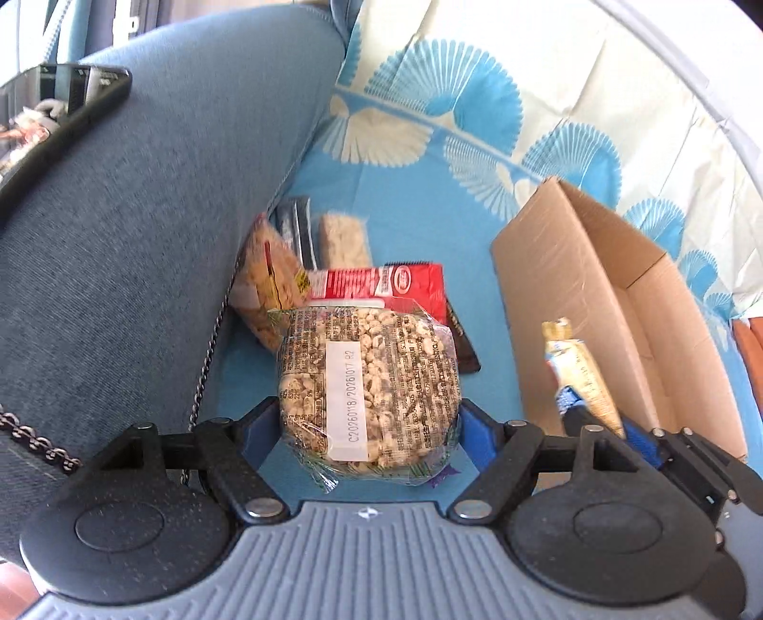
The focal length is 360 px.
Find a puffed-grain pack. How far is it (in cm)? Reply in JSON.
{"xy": [367, 390], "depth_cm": 12.7}
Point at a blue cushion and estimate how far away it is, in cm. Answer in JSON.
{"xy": [142, 238], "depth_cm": 10.9}
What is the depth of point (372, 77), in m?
0.459
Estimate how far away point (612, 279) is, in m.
0.450
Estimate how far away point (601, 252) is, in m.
0.411
